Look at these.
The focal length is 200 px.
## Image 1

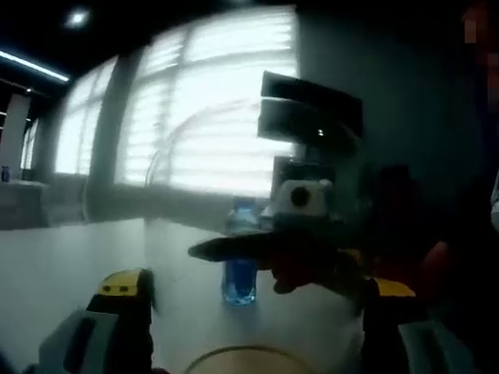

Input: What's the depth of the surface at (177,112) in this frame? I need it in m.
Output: The camera is 1.52 metres from the surface at (177,112).
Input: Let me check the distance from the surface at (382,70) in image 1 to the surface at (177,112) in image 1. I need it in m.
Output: I get 1.60 metres.
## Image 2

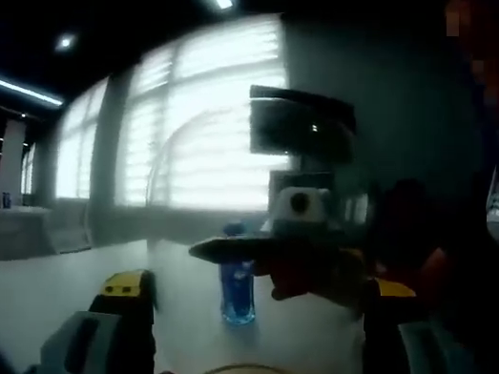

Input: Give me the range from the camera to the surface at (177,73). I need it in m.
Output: Looks like 1.59 metres.
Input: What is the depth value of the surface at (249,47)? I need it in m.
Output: Somewhere near 1.40 metres.
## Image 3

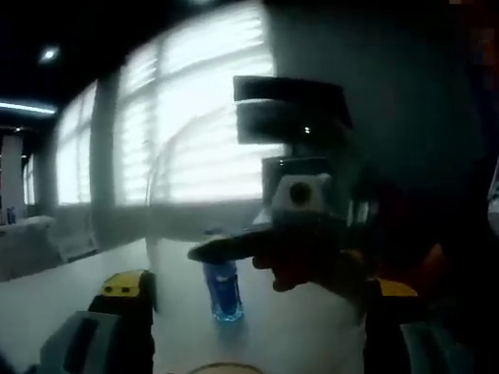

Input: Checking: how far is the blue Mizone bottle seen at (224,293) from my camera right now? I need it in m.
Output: Depth: 0.36 metres.
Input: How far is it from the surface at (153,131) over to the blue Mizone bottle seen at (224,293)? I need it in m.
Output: Close to 1.60 metres.
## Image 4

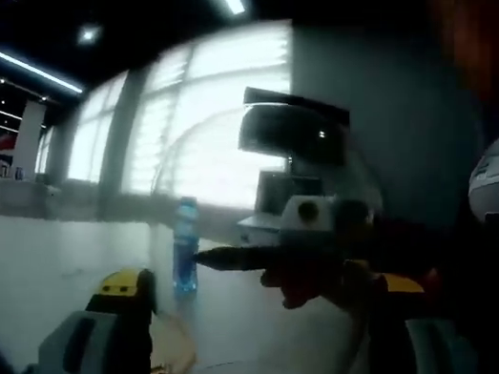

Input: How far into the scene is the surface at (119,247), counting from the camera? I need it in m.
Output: That's 0.61 metres.
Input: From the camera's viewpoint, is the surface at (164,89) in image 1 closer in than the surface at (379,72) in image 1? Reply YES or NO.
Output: NO
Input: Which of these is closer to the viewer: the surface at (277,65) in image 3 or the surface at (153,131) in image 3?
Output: The surface at (277,65) in image 3 is nearer.
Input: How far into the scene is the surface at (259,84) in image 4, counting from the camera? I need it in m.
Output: Roughly 1.43 metres from the viewpoint.
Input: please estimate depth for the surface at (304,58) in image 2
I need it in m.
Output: Approximately 1.24 metres.
